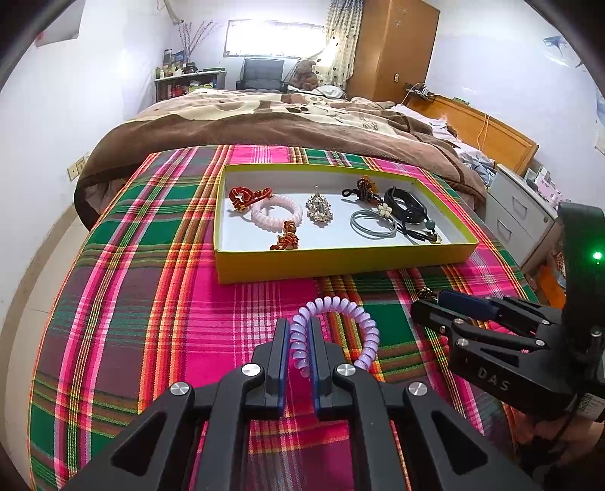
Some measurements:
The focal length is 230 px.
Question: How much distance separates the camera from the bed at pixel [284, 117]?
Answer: About 30 in.

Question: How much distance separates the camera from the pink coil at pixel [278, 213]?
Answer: About 9 in.

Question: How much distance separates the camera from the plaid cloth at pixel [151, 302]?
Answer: About 6 in.

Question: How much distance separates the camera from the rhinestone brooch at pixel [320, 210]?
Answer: About 10 in.

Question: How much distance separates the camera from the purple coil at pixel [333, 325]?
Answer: About 6 in.

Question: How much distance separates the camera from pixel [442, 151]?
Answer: About 35 in.

